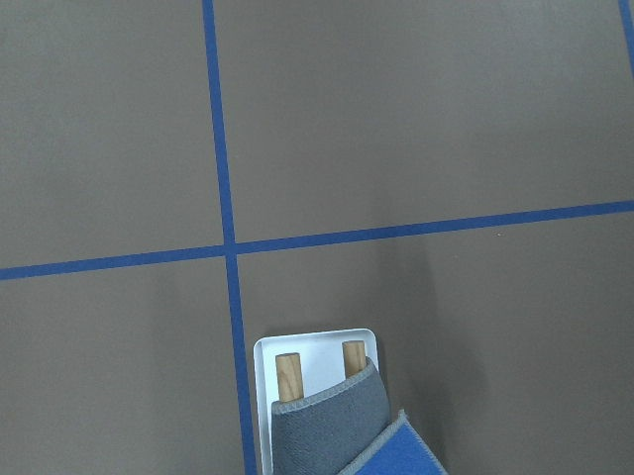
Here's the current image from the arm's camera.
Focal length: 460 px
Say the depth of pixel (24,407). (in millimetres)

399mm

If I'm looking through this camera, how far away is pixel (414,357)? (in millimetres)

408mm

Depth estimate for pixel (488,180), please. (in millimetres)

426mm

Does the camera see pixel (590,108) at a greater distance than pixel (330,426)?

yes

Work out how far pixel (414,357) is from pixel (590,108). (in millimetres)

289mm

Distance, pixel (584,22) to pixel (488,180)? (in millimetres)

187mm

Any idea how far pixel (330,426) is from pixel (180,65)? (in millimetres)

346mm

